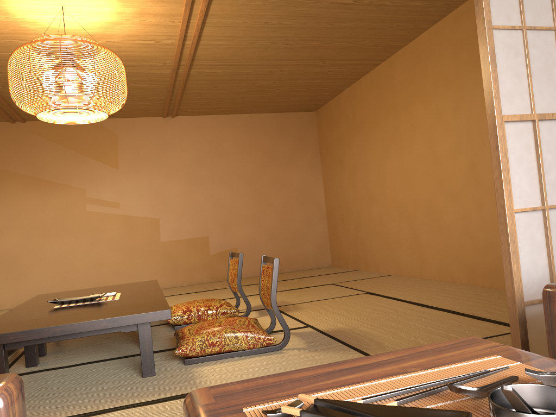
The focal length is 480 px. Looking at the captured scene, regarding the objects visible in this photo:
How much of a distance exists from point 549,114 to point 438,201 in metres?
3.34

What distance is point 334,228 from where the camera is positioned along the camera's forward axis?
7.46m

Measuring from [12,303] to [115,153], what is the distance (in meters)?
2.44

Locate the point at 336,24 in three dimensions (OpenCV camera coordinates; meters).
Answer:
(0.53, -1.76, 4.38)

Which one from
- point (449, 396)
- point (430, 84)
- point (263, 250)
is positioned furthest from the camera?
point (263, 250)

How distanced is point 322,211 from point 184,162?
2276 millimetres

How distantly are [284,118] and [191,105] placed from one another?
161 centimetres

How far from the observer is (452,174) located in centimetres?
458

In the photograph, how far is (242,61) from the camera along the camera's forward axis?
5.09m

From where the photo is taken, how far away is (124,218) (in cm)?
685

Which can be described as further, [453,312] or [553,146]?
[453,312]

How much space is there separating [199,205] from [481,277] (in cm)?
418

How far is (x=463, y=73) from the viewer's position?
4295mm

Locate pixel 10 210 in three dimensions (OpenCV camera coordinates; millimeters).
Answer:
(-3583, -104, 6450)

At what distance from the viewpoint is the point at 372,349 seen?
8.74ft

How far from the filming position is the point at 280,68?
5427mm

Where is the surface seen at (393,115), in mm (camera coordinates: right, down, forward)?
(1319, -1163, 5479)

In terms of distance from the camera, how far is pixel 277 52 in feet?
16.2

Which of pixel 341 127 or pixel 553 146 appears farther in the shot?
pixel 341 127

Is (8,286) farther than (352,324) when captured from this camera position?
Yes

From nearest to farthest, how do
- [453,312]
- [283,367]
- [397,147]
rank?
[283,367] → [453,312] → [397,147]

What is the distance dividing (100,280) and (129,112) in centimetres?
238

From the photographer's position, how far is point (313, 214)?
25.1ft
